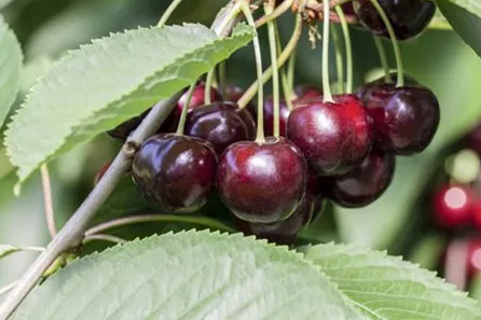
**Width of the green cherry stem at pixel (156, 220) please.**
0.2 cm

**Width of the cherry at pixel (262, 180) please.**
2.5 cm

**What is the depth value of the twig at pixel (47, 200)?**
43.6 cm

